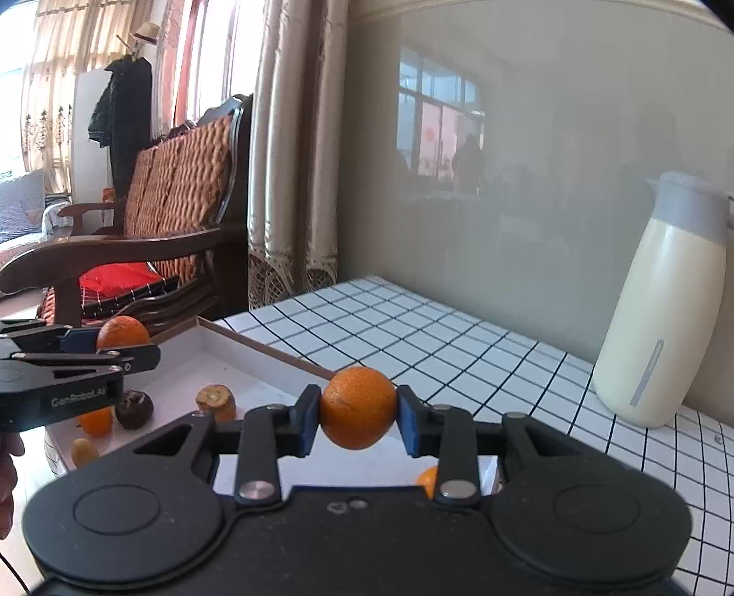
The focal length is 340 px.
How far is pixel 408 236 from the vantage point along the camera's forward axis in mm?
597

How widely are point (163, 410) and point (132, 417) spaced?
3.6 centimetres

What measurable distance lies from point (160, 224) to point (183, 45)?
4.003 ft

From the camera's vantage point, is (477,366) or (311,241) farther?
(311,241)

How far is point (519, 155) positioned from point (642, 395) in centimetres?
35.8

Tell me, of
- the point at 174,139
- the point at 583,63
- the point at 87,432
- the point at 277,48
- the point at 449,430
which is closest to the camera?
the point at 449,430

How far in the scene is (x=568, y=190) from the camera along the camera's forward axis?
0.382m

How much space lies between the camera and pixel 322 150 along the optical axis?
581 mm

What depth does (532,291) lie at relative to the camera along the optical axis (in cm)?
45.9

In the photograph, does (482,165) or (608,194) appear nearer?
(608,194)

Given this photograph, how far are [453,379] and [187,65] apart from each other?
2.069m

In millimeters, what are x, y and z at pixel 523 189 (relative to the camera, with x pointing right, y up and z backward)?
(238, 178, -430)

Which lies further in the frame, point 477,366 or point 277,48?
point 277,48

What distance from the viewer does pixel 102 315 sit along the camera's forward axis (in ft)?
2.152

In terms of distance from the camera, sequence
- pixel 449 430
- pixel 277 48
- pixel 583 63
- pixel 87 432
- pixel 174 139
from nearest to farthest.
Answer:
pixel 449 430 < pixel 87 432 < pixel 583 63 < pixel 277 48 < pixel 174 139

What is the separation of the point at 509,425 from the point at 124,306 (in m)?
0.880

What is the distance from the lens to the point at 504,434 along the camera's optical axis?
8.2 cm

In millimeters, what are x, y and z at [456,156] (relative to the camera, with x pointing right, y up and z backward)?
(157, 249, -490)

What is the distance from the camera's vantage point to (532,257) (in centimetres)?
44.6

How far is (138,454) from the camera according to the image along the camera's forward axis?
0.207 feet

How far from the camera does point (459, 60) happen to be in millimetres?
428

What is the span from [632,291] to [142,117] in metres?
2.368

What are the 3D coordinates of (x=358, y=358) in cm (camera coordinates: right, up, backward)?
(0.1, -5.3, -39.1)
